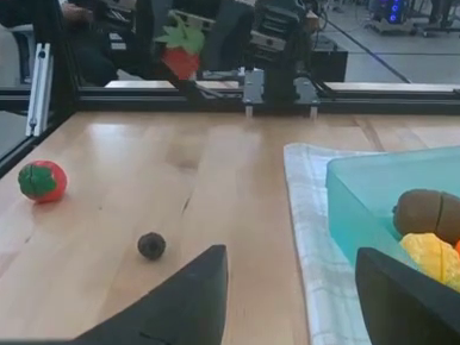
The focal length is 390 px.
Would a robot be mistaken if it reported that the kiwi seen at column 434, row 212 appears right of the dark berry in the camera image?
no
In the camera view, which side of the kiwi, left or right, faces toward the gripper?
left
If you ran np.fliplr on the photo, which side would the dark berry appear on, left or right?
right
